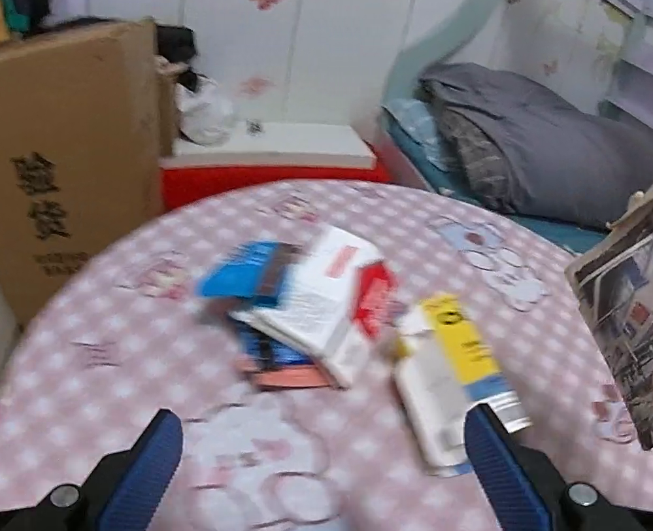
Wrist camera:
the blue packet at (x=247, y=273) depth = 23.4 centimetres
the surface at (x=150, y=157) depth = 89.3 centimetres
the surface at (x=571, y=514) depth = 5.8 centimetres
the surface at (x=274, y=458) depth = 18.2 centimetres
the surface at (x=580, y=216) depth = 103.3 centimetres
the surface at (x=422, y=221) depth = 38.1 centimetres
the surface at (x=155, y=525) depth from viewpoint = 14.3 centimetres
